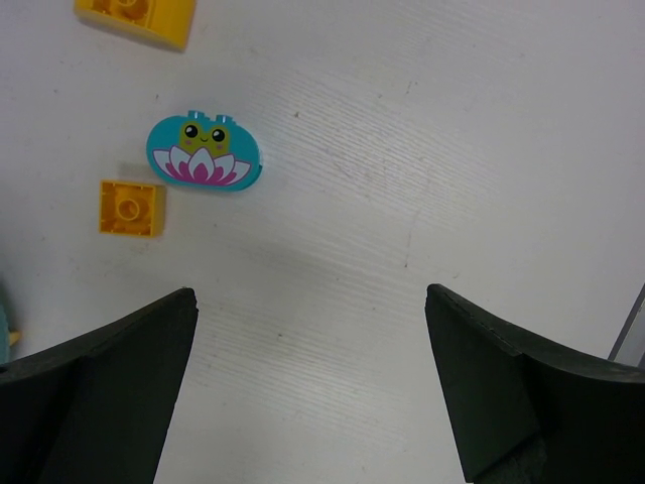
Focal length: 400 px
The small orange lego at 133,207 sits 9.4 inches from the camera.
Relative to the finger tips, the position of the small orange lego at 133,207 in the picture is higher.
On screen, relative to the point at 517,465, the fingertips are higher.
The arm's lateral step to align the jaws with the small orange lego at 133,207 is 4.3 inches to the left.
